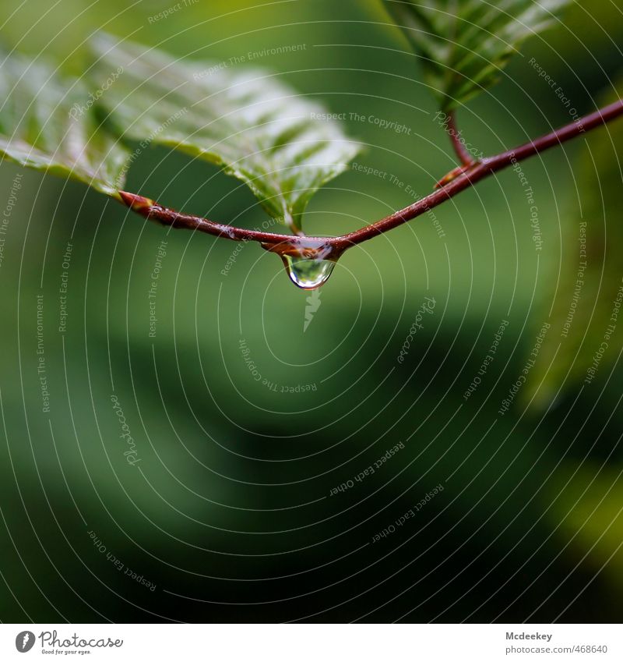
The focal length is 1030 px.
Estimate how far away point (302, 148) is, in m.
0.090
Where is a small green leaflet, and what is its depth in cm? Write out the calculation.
Pixel: (226, 121)
Endpoints: (97, 62), (338, 172)
Apparent size = √((338 - 97)² + (172 - 62)²) = 265 px
True size ≈ 2.4 cm
Distance from the camera = focal length · true size / apparent size = 1030 · 2.4 / 265 = 9.3 cm
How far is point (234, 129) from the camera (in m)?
0.091
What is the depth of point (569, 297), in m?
0.107
